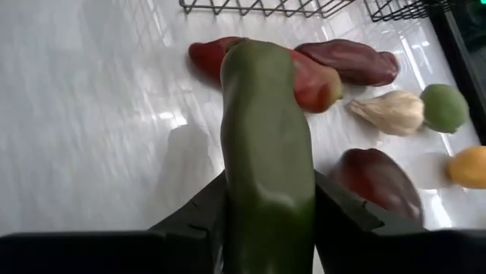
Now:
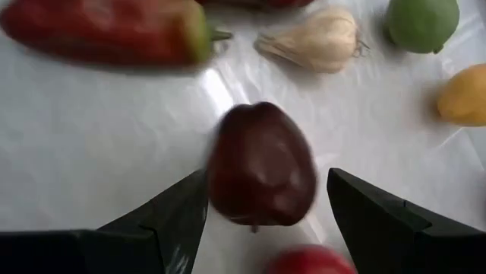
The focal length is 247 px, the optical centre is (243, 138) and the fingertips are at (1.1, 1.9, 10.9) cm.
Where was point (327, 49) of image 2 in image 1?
[407, 119]
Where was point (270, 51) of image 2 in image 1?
[357, 112]
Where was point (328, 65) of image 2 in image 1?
[404, 130]
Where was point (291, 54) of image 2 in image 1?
[375, 118]
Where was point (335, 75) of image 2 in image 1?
[396, 137]
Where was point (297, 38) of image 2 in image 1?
[383, 107]
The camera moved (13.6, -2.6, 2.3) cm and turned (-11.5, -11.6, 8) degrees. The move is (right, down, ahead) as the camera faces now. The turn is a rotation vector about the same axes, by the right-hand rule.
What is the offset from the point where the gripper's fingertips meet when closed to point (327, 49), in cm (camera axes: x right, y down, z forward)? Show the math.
Match in image 1: (407, 119)
Lens distortion: small
Without the rotation = (407, 119) rotated by (11.5, 11.6, -8) degrees = (494, 26)
Shift in x = 494 - 327 = 167 px
Pixels from centre = 494 - 243 = 251 px
Depth = (focal length * move right - pixels from centre * move ahead) / shift = (247 * 13.6 - 251 * 2.3) / 167 = (3359.2 - 577.3) / 167 = 2781.9 / 167 = 16.7 cm
Right of the camera = (x - centre x) * depth / focal length = (327 - 243) * 16.7 / 247 = 5.7 cm
Down from the camera = (y - centre y) * depth / focal length = (49 - 138) * 16.7 / 247 = -6.0 cm
From the fingertips = (right, down, depth) - fingertips = (5.7, -6.0, 16.7) - (1.1, 1.9, 10.9) = (4.6, -7.9, 5.8) cm
Would the fingertips close on that exact spot? no
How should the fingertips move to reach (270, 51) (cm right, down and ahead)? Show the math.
Match in image 1: (357, 112)
Lens distortion: small
Without the rotation = (357, 112) rotated by (11.5, 11.6, -8) degrees = (424, 30)
Shift in x = 424 - 270 = 154 px
Pixels from centre = 424 - 243 = 181 px
Depth = (focal length * move right - pixels from centre * move ahead) / shift = (247 * 13.6 - 181 * 2.3) / 154 = (3359.2 - 416.3) / 154 = 2942.9 / 154 = 19.1 cm
Right of the camera = (x - centre x) * depth / focal length = (270 - 243) * 19.1 / 247 = 2.1 cm
Down from the camera = (y - centre y) * depth / focal length = (51 - 138) * 19.1 / 247 = -6.7 cm
From the fingertips = (right, down, depth) - fingertips = (2.1, -6.7, 19.1) - (1.1, 1.9, 10.9) = (1.0, -8.6, 8.2) cm
Would the fingertips close on that exact spot? no
